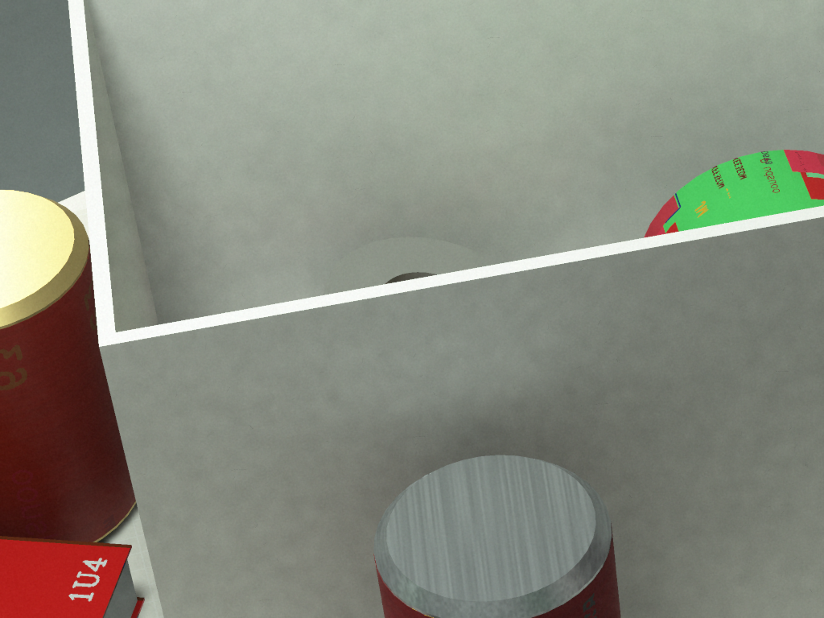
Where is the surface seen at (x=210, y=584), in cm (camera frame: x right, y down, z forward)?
(-6.0, 8.2, 87.7)

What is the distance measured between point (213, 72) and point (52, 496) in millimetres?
153

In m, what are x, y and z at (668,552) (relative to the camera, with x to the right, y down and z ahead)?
(0.078, 0.074, 0.895)

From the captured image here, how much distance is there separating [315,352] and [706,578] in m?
0.157

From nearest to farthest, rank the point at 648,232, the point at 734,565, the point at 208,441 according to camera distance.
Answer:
1. the point at 208,441
2. the point at 734,565
3. the point at 648,232

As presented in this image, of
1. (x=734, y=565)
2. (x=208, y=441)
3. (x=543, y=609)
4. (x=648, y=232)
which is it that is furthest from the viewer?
(x=648, y=232)

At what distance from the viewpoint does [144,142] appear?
1.012 m

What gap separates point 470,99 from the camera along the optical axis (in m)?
1.020

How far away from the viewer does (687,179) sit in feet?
3.460

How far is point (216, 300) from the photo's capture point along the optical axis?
41.69 inches

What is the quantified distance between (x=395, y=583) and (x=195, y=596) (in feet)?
0.322

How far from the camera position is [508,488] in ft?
2.698

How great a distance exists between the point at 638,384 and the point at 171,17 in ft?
0.752

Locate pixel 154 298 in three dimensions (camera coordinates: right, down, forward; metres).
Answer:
(-0.092, -0.004, 1.054)

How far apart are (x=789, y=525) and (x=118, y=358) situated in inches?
8.52

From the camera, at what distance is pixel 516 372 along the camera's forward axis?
84.2cm

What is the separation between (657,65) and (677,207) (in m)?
0.066

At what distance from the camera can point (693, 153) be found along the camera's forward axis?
1048mm

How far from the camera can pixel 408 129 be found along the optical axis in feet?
3.360

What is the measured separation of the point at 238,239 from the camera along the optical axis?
1043 mm

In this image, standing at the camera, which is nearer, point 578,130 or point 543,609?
point 543,609

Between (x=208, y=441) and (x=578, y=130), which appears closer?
(x=208, y=441)

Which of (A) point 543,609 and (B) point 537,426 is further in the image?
(B) point 537,426
